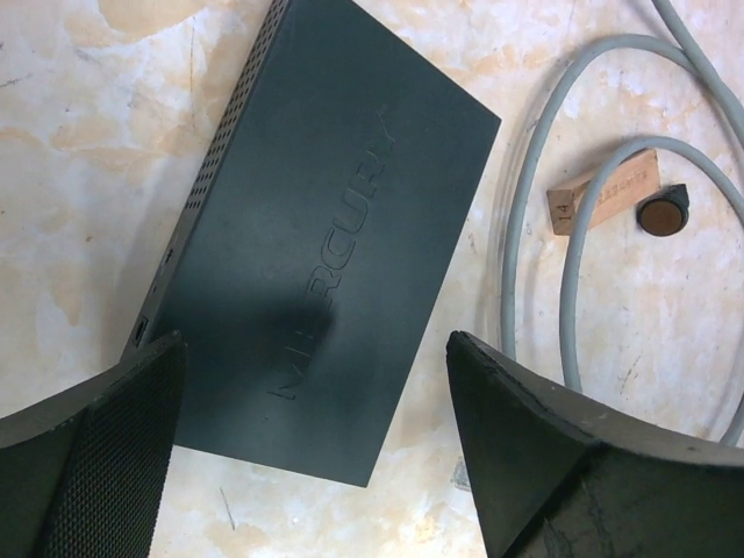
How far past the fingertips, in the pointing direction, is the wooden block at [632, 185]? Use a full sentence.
For the fingertips to be even with the wooden block at [632, 185], the arm must advance 5.1 in.
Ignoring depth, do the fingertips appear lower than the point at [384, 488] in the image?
No.
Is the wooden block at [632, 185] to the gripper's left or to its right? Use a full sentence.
To line up with the wooden block at [632, 185], the gripper must shift right.
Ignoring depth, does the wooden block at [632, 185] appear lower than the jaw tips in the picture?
No.
